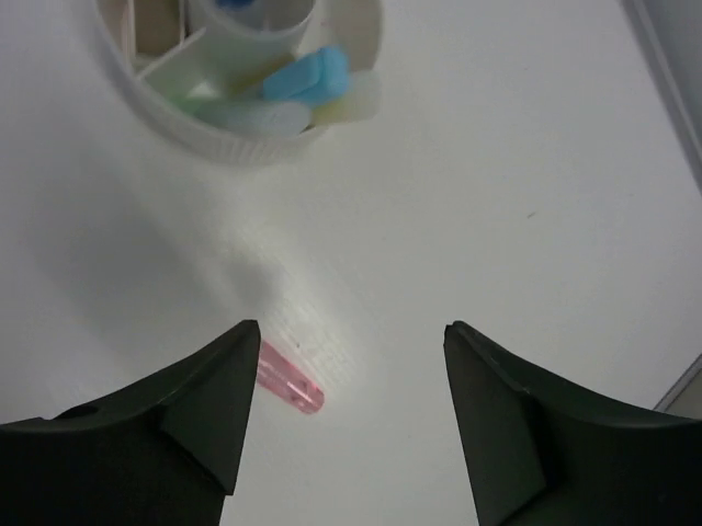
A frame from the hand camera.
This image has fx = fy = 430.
Projected onto the approach axis, the distance from the fingertips to the pink marker comes to 6.4 cm.
Laterally, the pink marker lies away from the gripper tips by 5.0 cm to the left.
